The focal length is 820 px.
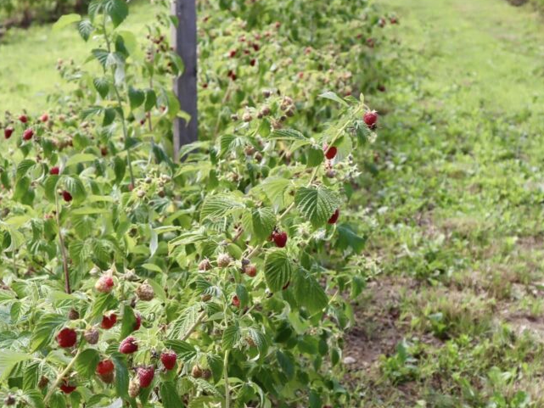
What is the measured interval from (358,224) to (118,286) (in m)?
2.32

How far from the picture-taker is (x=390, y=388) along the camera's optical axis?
3131 mm

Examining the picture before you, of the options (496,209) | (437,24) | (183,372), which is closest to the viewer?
(183,372)

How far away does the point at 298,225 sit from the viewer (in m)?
2.02

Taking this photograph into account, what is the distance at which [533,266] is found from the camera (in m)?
4.19

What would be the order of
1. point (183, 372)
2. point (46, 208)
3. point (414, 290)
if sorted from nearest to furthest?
point (183, 372), point (46, 208), point (414, 290)

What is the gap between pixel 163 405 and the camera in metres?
1.72

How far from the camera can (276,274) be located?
1816mm

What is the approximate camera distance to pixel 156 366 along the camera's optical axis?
165 centimetres

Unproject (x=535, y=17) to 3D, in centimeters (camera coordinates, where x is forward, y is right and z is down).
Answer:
(1273, 405, -287)

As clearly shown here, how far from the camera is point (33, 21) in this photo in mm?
11592

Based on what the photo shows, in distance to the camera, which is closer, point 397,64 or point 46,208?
point 46,208

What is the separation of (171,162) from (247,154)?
0.49 m

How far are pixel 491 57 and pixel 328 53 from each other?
527 cm

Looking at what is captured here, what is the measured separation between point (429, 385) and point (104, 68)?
170 cm

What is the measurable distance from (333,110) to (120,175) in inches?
74.0

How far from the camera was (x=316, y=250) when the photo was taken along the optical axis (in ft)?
9.80

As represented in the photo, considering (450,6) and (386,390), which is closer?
(386,390)

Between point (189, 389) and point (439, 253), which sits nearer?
point (189, 389)

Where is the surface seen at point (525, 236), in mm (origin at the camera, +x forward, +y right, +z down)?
(4592, 1406, 179)

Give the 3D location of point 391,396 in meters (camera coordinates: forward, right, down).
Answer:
(3.06, 0.44, 0.72)

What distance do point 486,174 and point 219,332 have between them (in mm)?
3889

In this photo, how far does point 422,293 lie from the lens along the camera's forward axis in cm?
383
